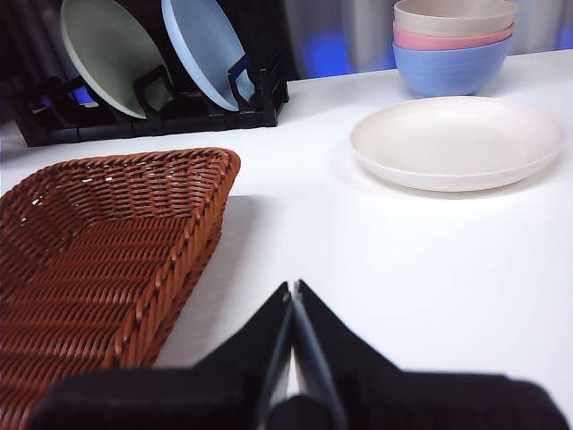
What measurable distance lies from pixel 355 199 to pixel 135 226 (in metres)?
0.208

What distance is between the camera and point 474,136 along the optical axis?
0.433 meters

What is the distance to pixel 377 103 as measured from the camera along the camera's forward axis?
58.6cm

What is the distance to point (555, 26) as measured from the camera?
633 mm

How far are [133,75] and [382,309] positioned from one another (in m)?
0.548

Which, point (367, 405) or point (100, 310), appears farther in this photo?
point (100, 310)

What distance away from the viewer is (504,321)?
0.241 meters

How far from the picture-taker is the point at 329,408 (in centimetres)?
7.7

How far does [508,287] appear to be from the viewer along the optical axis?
26.3 cm

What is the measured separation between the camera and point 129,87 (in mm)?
605

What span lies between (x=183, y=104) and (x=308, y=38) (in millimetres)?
248

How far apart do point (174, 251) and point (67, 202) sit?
196 mm

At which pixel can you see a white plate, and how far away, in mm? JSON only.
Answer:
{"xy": [457, 141], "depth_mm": 431}

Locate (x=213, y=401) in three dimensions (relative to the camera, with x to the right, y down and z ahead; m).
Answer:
(-0.010, 0.024, 0.052)

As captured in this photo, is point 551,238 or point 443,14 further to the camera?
point 443,14

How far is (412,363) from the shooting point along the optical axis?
0.228m

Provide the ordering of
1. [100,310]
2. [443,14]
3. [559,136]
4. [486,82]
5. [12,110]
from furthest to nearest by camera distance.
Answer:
[12,110], [443,14], [486,82], [559,136], [100,310]

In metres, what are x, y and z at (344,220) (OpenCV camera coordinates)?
(0.044, 0.006, 0.352)
